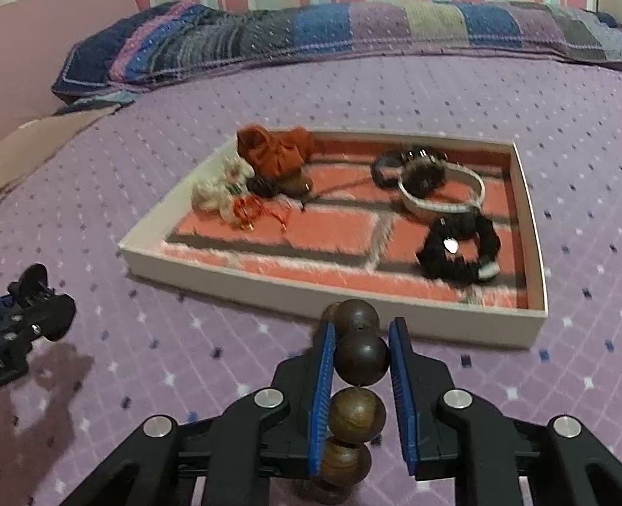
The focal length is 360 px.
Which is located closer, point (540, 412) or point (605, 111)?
point (540, 412)

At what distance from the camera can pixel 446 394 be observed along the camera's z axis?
0.08 meters

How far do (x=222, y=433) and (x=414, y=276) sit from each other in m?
0.21

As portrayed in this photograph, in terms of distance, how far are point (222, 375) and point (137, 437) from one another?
0.16 m

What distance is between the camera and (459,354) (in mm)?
203

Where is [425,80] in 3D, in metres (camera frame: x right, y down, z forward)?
(0.225, -0.354, 0.654)

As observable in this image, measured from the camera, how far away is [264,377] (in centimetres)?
21.4

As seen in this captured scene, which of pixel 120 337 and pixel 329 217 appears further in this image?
pixel 329 217

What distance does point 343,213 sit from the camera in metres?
0.33

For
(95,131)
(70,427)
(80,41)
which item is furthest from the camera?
(80,41)

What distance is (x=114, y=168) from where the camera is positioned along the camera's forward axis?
534mm

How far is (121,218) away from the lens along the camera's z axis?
1.318 feet

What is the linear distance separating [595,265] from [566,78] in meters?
0.69

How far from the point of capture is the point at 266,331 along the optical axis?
242mm

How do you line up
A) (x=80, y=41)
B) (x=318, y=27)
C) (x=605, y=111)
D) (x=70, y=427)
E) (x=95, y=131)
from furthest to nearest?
1. (x=80, y=41)
2. (x=318, y=27)
3. (x=95, y=131)
4. (x=605, y=111)
5. (x=70, y=427)

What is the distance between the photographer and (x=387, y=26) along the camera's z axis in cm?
84.1

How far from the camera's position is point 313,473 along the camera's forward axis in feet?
0.23

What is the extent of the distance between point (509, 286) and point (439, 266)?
55 mm

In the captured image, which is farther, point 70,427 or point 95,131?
point 95,131

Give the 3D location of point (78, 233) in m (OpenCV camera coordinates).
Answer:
(-0.296, -0.021, 0.390)

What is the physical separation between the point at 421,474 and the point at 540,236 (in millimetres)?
276

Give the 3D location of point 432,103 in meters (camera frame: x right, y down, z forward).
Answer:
(0.192, -0.244, 0.529)

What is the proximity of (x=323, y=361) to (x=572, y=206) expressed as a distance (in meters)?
0.33
